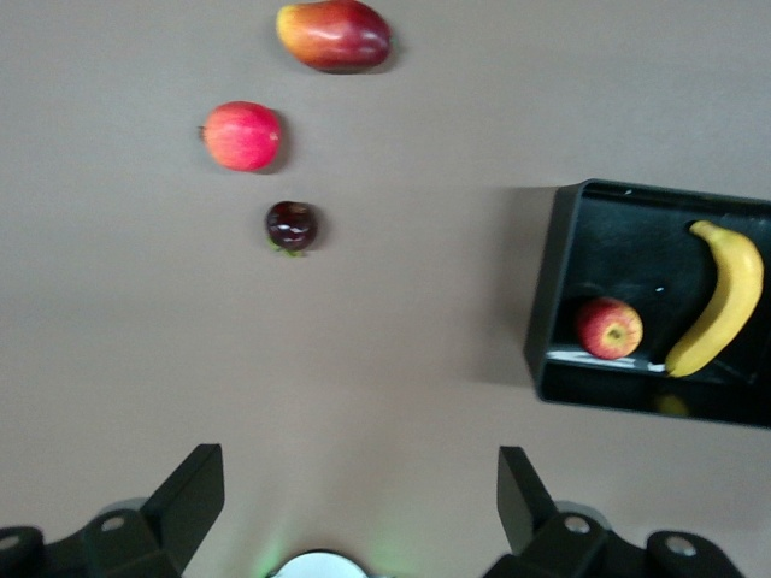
Query: Which way, right or left in the image, would the red apple at (608, 325) be shoved if the small dark round fruit at (290, 219) were pushed straight into it?
Result: right
Query: If the small dark round fruit at (290, 219) rolls and bumps the red apple at (608, 325), does the red apple at (608, 325) get pushed right or left as the camera sees it?
Result: right
